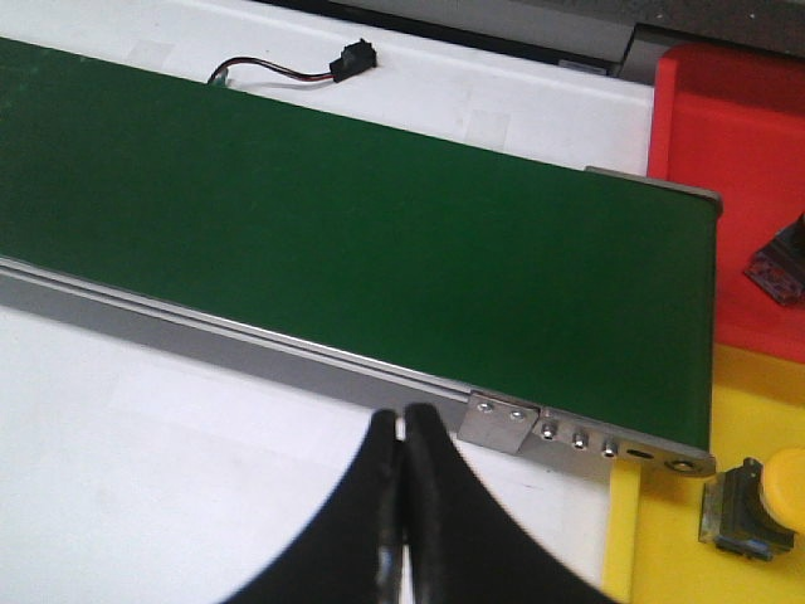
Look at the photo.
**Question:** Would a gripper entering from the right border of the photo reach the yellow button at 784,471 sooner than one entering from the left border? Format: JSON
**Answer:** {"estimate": "yes"}

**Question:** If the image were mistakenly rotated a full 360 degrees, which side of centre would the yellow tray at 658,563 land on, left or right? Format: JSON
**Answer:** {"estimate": "right"}

